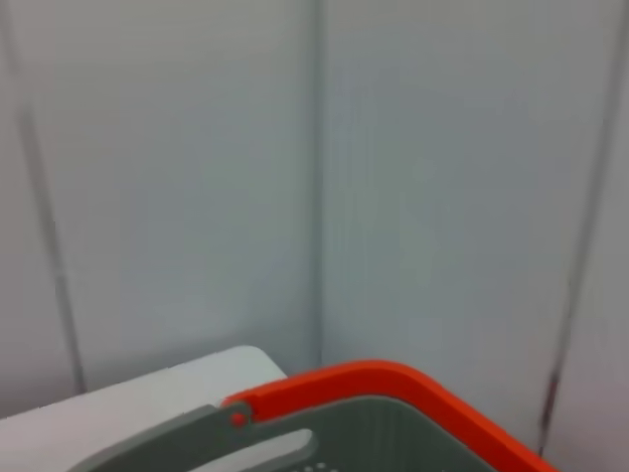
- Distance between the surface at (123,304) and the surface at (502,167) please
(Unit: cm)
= 42.6
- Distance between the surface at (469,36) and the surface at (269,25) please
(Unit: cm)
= 22.8
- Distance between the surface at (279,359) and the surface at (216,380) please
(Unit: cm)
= 13.4
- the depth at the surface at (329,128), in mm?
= 683
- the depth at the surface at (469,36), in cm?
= 48.7
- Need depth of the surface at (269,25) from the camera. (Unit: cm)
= 62.9
